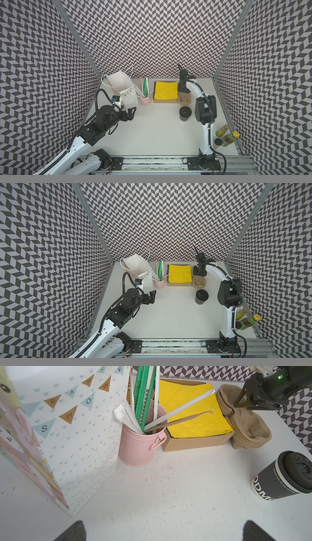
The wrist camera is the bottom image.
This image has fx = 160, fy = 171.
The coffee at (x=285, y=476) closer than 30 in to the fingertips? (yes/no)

yes

